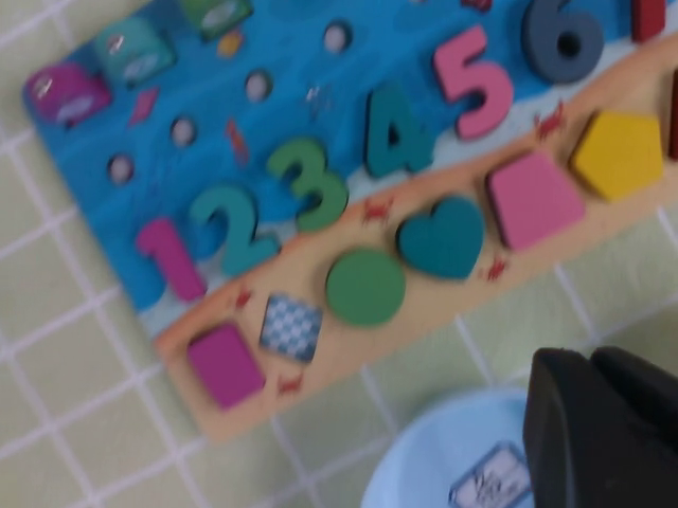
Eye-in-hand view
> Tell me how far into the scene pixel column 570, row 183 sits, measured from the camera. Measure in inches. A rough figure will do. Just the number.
11
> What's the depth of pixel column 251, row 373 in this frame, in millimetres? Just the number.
288
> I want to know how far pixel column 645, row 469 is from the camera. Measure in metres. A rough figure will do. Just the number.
0.07
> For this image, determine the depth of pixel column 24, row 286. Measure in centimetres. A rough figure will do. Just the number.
31
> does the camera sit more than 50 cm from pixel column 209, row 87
No
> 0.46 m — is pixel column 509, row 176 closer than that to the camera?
Yes
